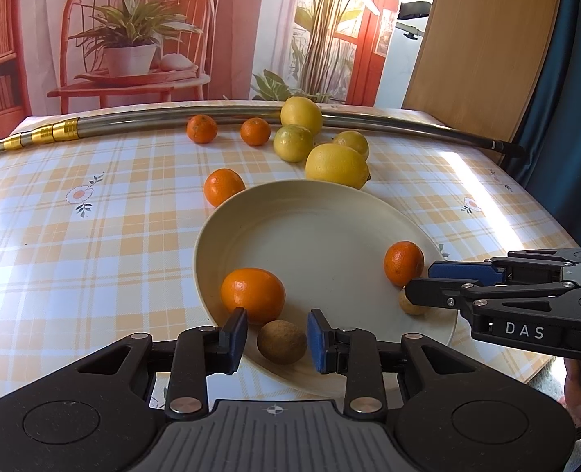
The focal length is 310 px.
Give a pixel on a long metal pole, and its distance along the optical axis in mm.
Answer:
(165, 117), 361 mm

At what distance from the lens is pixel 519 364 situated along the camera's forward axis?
19.9 cm

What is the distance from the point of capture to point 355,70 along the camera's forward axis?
30.44 inches

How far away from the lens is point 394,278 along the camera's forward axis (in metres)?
0.223

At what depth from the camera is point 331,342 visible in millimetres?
106

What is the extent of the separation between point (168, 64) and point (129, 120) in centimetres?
42.7

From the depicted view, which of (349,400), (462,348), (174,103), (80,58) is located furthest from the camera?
(80,58)

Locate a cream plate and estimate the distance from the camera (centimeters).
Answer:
(322, 228), 26.7 centimeters

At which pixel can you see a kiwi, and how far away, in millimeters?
(281, 341), 148 millimeters

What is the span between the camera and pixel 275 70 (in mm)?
741

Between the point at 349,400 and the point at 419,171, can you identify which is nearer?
the point at 349,400

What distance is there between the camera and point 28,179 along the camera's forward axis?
25.4 centimetres

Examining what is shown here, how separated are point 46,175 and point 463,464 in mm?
402

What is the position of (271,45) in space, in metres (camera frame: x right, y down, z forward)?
(-0.044, -0.498, 0.689)

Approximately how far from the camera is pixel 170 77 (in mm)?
675

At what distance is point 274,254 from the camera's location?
0.778 feet

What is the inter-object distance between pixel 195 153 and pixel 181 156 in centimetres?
1.8

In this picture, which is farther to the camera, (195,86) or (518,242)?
(195,86)

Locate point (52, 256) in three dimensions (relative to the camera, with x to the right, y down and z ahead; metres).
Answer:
(-0.194, 0.016, 0.195)

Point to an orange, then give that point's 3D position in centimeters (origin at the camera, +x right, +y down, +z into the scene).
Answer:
[252, 294], at (-2.1, 3.2, 16.9)

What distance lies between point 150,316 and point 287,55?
0.760 meters
